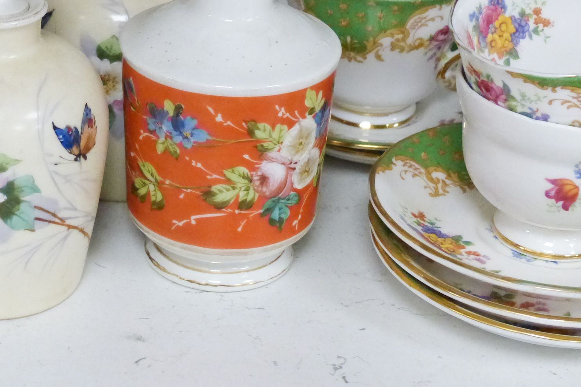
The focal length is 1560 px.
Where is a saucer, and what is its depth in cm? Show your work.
Position in the image: (390, 135)
Edges: (326, 148), (457, 103)
Apparent size = √((457 − 326)² + (148 − 103)²) = 139 px
True size ≈ 6.3 cm
Depth = focal length × true size ÷ apparent size = 1560 × 6.3 ÷ 139 = 70.7 cm
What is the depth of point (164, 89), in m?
0.580
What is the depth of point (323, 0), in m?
0.671
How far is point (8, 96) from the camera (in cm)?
56.7
